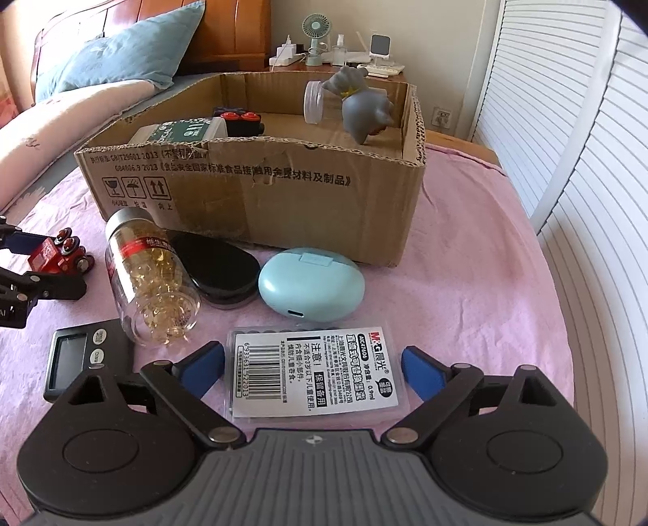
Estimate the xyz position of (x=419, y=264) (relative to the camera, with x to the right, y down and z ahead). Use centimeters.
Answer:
(7.1, -1.0, 19.6)

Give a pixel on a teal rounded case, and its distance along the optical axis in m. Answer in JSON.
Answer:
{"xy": [312, 283], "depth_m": 0.146}

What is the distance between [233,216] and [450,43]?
1.202 m

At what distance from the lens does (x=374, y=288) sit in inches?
7.14

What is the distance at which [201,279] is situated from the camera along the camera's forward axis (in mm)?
171

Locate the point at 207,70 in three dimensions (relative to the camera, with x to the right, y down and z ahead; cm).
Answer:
(-41.0, -79.2, 89.3)

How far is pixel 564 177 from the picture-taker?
370 mm

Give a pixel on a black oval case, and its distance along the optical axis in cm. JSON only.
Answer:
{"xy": [219, 263], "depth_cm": 17.8}

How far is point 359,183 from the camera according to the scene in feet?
0.471

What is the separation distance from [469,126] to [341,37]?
631mm

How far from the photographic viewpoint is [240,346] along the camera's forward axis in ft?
0.479

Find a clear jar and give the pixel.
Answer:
[314,101]

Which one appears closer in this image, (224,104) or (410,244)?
(410,244)

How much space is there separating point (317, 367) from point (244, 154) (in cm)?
11.4

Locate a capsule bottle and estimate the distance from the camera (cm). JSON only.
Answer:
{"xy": [150, 283], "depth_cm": 12.9}

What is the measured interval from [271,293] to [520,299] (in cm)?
16.8

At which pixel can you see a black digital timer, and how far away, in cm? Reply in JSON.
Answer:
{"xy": [77, 360], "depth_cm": 13.2}

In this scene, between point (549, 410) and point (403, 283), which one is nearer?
point (549, 410)

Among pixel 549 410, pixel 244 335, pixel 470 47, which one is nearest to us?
pixel 549 410

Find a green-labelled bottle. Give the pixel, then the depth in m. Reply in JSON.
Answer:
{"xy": [182, 130], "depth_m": 0.208}

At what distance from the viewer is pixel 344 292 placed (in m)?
0.148

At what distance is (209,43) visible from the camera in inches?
32.35

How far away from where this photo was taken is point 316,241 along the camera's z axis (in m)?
0.180
